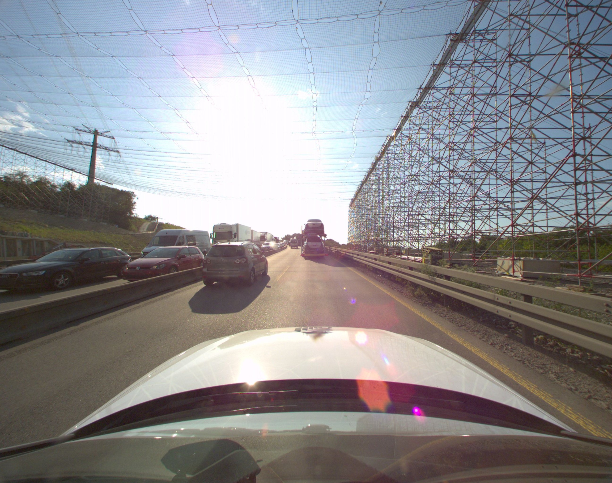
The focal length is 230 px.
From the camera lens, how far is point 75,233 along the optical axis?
70484 mm

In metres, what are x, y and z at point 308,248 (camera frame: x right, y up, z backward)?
(-0.12, -0.76, -20.57)

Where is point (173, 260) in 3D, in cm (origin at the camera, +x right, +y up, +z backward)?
(-573, -86, -960)

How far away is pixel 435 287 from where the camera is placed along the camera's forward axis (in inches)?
210

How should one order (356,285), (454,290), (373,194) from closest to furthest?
1. (454,290)
2. (356,285)
3. (373,194)

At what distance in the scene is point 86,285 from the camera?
8644 mm

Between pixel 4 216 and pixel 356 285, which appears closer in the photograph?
pixel 356 285

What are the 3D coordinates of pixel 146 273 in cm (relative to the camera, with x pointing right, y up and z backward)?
(-639, -128, -890)

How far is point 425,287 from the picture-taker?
6.01 metres

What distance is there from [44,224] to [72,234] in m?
10.8

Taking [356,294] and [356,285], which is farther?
[356,285]

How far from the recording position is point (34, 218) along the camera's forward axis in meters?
69.7

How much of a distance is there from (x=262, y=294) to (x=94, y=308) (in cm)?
376

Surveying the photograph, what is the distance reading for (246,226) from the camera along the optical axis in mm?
32359

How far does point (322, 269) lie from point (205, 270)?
271 inches

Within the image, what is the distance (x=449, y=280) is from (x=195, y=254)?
10.9 m

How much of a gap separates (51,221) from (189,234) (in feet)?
308

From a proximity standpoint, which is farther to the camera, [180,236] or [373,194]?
[373,194]

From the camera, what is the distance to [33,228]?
193 ft

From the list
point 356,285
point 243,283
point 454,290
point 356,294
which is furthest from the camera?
point 356,285

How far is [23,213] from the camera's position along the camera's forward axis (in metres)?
68.5

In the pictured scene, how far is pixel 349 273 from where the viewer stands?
36.2 ft

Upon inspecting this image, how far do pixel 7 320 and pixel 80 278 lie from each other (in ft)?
20.9
